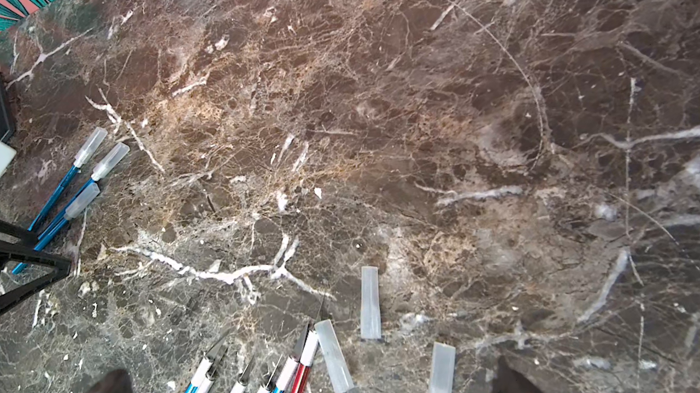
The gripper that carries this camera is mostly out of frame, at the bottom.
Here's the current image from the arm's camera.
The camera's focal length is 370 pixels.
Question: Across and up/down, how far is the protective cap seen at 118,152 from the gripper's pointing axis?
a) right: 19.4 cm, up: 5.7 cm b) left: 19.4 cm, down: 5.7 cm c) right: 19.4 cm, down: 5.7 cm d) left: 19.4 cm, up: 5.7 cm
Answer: b)

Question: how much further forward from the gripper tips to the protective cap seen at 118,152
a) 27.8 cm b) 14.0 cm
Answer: a)

